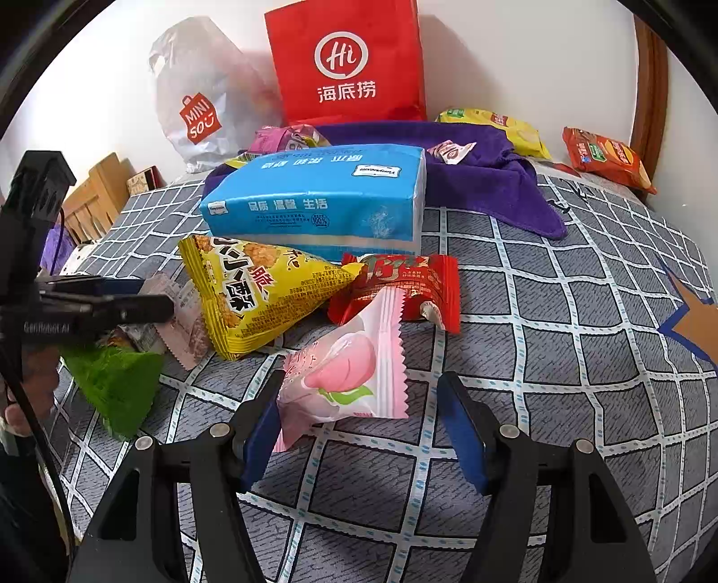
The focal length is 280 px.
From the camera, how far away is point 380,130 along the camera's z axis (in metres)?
0.35

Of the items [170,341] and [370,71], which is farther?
[370,71]

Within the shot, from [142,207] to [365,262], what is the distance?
0.45 metres

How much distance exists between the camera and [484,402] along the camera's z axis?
0.364 ft

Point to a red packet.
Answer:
[404, 284]

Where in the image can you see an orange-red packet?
(606, 157)

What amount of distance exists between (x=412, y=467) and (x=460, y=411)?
31 millimetres

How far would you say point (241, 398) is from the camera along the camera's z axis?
11.9 cm

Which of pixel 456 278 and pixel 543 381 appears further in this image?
pixel 456 278

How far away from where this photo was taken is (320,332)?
0.15 meters

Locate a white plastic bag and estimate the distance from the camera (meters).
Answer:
(202, 103), 0.322 meters

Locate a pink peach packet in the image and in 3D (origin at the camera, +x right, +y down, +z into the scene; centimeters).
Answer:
[350, 363], at (-0.5, 2.0, 9.4)

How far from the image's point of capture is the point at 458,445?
8.1 centimetres

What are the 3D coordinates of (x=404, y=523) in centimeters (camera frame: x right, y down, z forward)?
(1.5, 8.2, 7.9)

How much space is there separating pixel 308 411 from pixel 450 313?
0.08m

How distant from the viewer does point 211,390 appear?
0.12m

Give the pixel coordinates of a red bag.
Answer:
[350,63]

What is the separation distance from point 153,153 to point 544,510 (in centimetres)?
103.1

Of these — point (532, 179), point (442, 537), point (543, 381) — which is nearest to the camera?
point (442, 537)

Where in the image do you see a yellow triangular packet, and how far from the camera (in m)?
[260, 292], 0.117 m

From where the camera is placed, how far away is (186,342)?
13.8 centimetres

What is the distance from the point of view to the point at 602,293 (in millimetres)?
136

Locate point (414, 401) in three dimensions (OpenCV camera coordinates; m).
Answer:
(0.022, 0.042, 0.115)
